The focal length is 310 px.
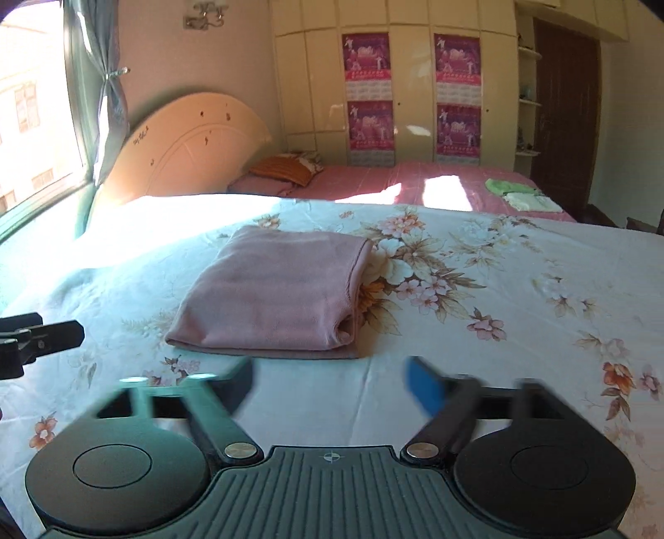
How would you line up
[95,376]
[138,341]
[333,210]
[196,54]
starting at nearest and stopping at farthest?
[95,376], [138,341], [333,210], [196,54]

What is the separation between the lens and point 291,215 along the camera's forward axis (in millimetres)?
657

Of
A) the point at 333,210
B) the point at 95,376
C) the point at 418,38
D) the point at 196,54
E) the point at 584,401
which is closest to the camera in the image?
the point at 584,401

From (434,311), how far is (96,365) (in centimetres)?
46.8

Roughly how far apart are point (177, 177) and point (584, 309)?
62.13 inches

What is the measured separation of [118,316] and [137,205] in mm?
520

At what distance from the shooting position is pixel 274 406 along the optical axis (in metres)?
0.287

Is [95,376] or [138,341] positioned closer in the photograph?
[95,376]

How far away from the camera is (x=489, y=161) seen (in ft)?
7.371

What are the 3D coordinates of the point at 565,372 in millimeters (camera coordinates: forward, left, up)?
(266, -262, -97)

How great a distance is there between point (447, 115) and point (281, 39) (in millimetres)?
1527

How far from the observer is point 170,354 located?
0.350 metres

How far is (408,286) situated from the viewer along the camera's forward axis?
16.77 inches

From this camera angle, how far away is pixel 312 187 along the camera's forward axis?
177.8cm

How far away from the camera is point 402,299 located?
403mm

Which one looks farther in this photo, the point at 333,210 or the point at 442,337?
the point at 333,210

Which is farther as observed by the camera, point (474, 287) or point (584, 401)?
point (474, 287)

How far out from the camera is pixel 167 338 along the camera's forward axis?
35.3 cm

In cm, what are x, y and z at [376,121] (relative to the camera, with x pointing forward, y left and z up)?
(228.4, -36.3, 136.7)

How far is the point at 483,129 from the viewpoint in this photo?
83.04 inches

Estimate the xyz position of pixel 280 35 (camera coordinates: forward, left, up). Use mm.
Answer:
(1918, 432, 2093)

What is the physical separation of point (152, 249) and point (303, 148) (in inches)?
88.45

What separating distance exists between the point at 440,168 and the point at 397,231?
1533mm
